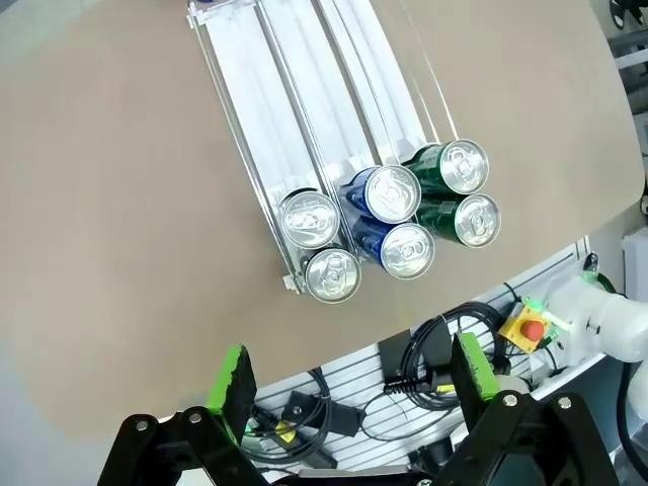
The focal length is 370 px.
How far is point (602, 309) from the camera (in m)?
0.521
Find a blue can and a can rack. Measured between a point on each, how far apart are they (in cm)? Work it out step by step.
Blue can: at (401, 247), depth ≈ 31.9 cm
Can rack: at (270, 101), depth ≈ 41.4 cm
Offset in the image plane ≈ 21.9 cm
Depth offset = 41.4 - 31.9 = 9.5 cm
Straight-line distance = √(offset in the image plane² + depth offset²) = √(21.9² + 9.5²) = 23.9 cm
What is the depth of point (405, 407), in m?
0.668
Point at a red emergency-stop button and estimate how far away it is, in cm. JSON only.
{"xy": [532, 329], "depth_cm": 57.2}
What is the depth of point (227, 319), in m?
0.454
